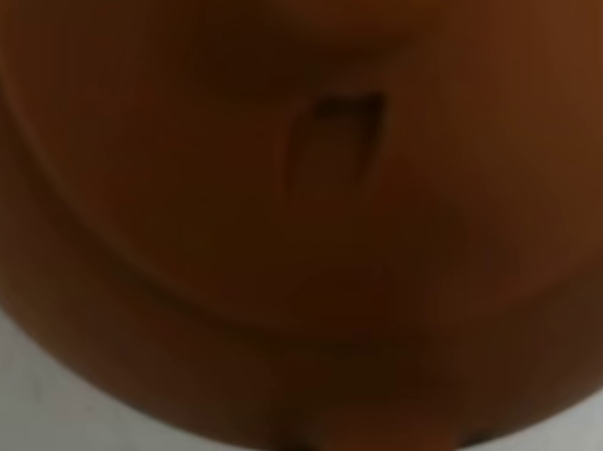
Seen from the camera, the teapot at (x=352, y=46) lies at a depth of 99 mm.
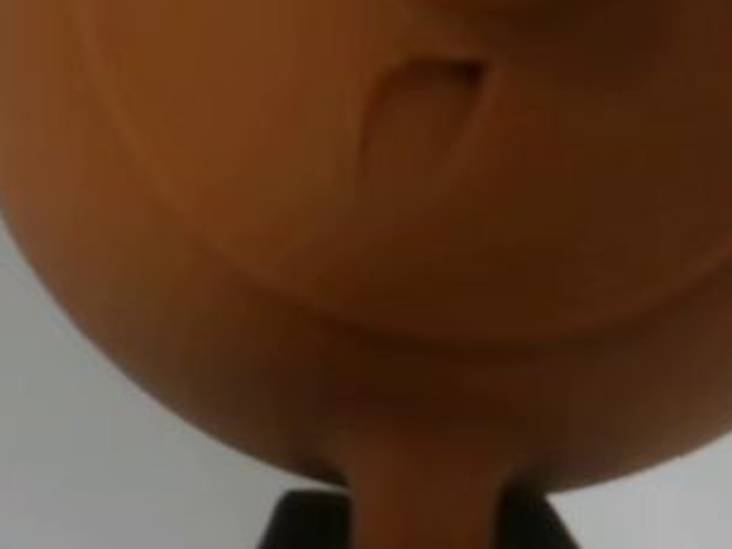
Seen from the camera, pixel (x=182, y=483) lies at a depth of 370 mm.
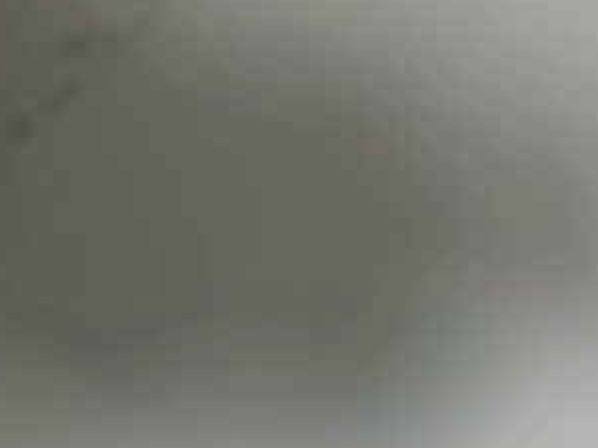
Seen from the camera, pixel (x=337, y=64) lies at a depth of 186 mm.
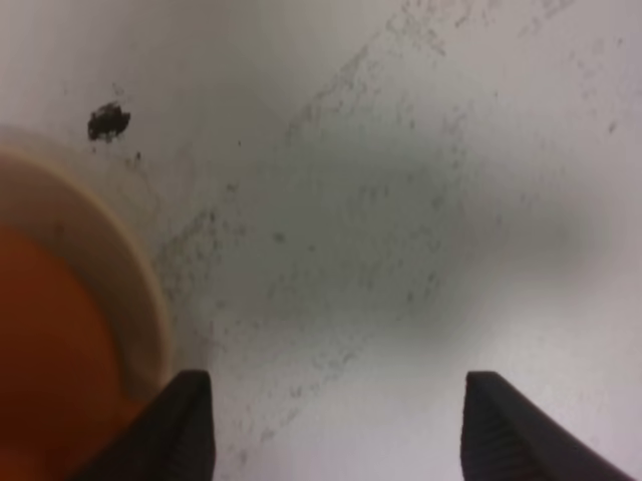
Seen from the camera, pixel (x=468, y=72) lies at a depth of 166 mm.
